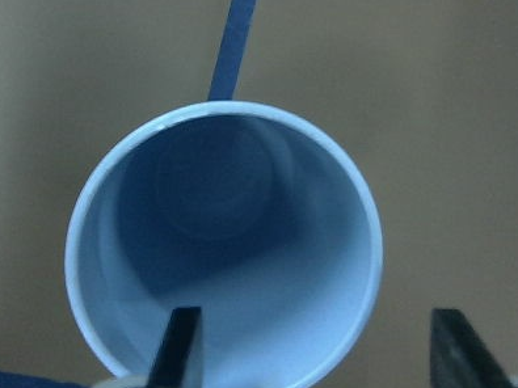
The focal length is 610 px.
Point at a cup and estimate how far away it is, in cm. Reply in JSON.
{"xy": [227, 209], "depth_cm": 25.8}
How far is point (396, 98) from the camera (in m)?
0.264
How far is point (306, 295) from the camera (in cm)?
19.4
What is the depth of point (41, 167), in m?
0.247
